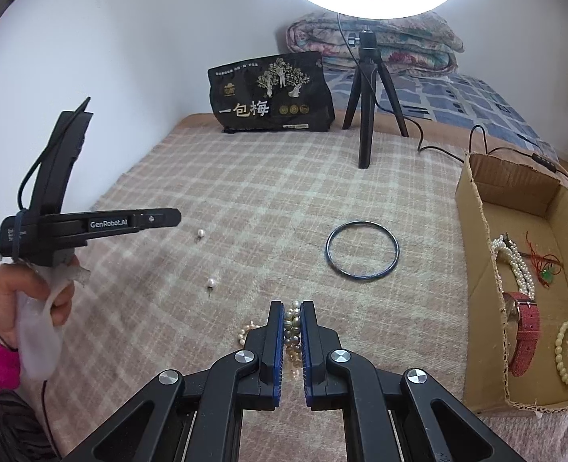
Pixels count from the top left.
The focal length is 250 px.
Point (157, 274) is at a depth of 9.7 in.
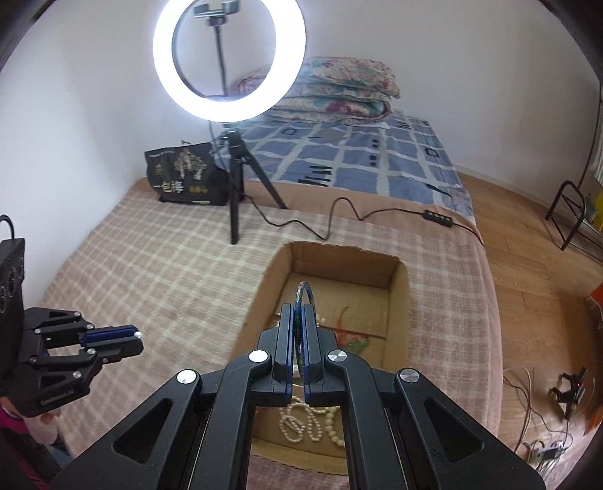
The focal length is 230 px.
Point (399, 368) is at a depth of 8.0 in.
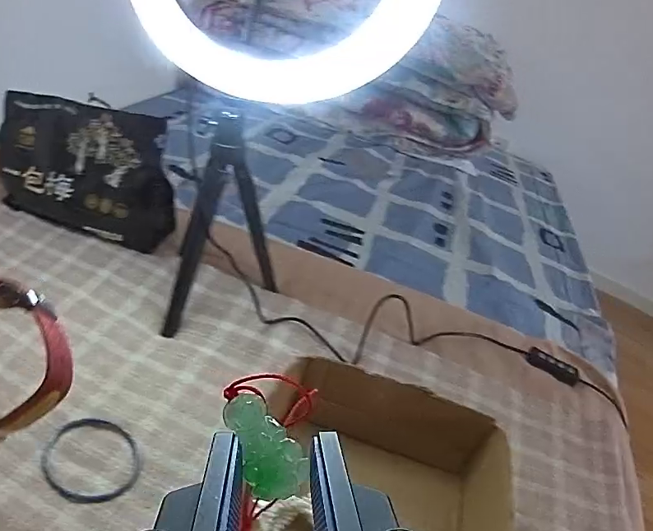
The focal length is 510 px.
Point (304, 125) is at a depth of 43.9 in.
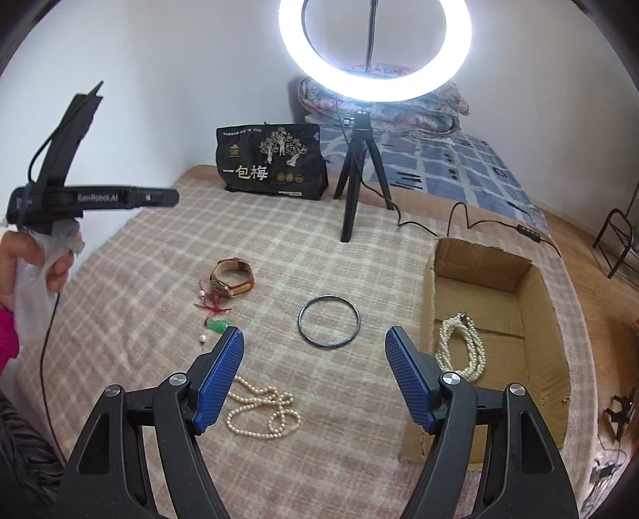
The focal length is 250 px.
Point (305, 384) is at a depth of 8.7 in.
